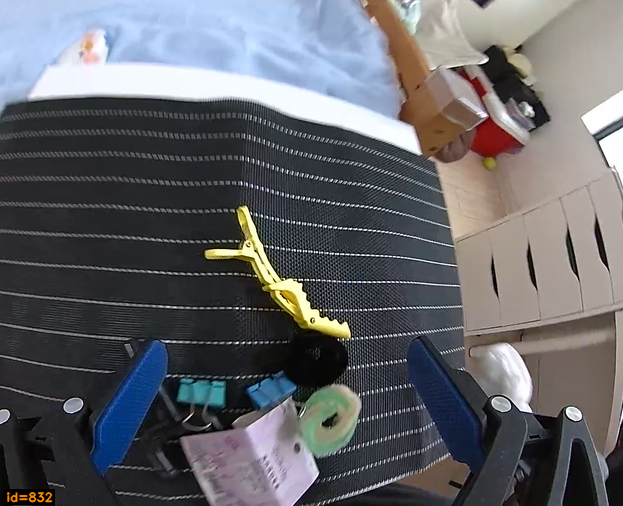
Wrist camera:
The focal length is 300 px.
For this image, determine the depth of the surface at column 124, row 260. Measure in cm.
14.9
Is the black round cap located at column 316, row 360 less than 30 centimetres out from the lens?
yes
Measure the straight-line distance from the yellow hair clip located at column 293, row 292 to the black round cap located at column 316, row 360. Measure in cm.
4.1
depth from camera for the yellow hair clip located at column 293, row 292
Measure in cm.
17.2
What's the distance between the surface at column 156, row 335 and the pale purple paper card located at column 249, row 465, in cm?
8.9
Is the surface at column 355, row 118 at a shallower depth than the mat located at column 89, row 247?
no
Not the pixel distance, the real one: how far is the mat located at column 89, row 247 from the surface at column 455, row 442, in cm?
19.9
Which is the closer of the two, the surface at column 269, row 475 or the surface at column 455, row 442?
surface at column 455, row 442
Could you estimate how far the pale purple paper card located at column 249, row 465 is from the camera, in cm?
12.7
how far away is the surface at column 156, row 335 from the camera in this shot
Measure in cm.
14.7
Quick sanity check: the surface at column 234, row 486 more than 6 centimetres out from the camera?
yes
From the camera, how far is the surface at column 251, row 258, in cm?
16.6
